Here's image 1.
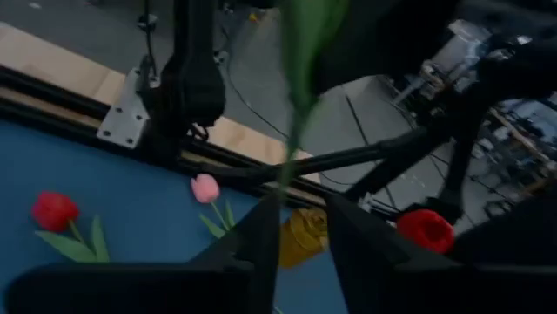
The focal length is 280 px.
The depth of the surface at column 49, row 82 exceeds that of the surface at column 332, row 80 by 29.3 cm.
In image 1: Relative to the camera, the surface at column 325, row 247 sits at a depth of 42.4 cm.
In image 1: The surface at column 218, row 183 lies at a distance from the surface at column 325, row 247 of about 20.1 cm.
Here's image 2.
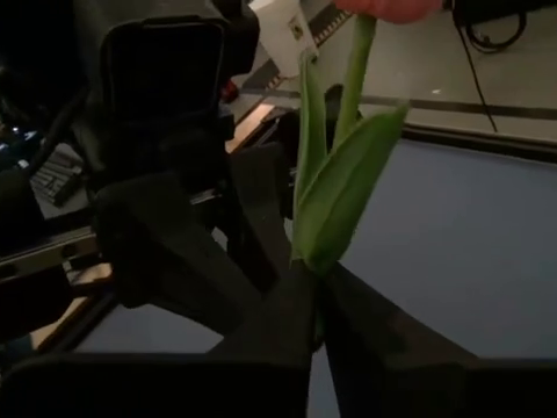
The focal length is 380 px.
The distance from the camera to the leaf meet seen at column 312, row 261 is 9.8 cm.
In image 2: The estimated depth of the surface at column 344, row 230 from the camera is 9.6 cm.
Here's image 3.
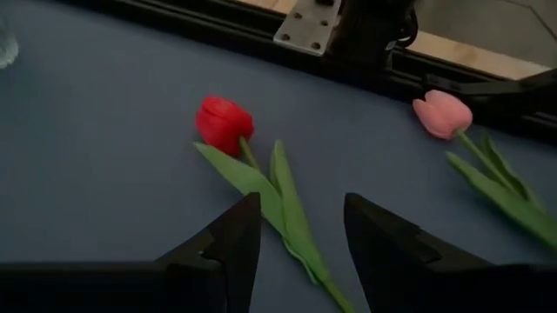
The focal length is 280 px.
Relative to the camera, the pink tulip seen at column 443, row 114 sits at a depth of 22.9 cm.
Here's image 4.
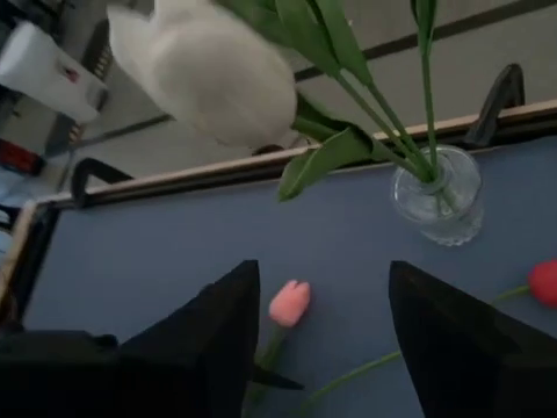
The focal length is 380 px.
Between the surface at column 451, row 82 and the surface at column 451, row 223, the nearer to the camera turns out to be the surface at column 451, row 223.
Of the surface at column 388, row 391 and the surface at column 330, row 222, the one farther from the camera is the surface at column 330, row 222.
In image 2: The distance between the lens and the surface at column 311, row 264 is 9.8 cm.
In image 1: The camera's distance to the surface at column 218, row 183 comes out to 47.2 cm.
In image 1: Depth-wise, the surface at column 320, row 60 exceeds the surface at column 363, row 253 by 2.2 cm.
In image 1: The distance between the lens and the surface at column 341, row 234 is 8.8 cm.
